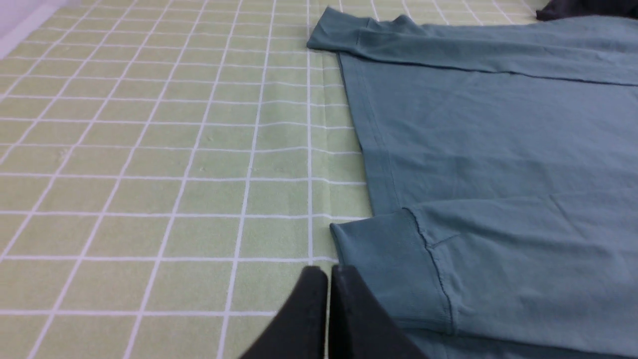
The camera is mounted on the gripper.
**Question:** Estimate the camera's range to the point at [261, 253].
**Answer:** 29.2 centimeters

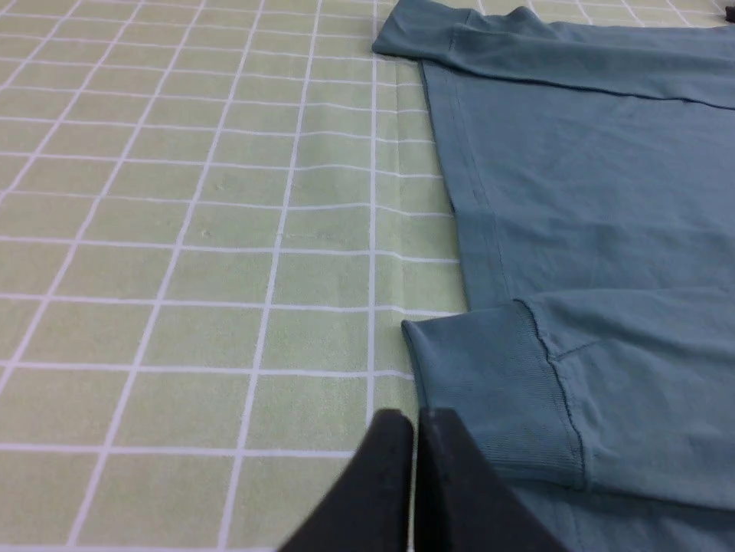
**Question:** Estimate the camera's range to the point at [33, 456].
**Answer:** 25.4 centimeters

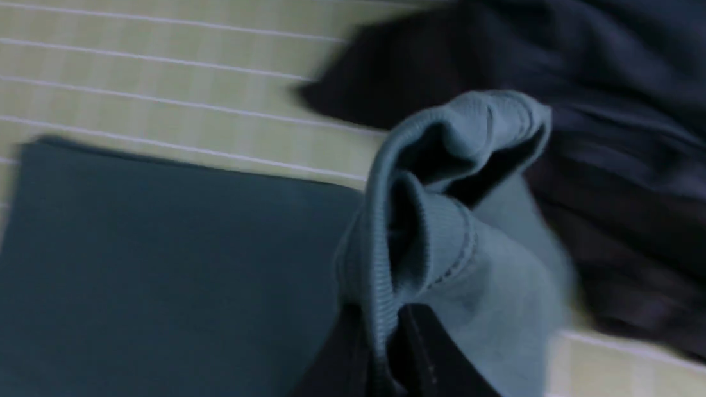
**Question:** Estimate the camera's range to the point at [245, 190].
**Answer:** 43.7 centimeters

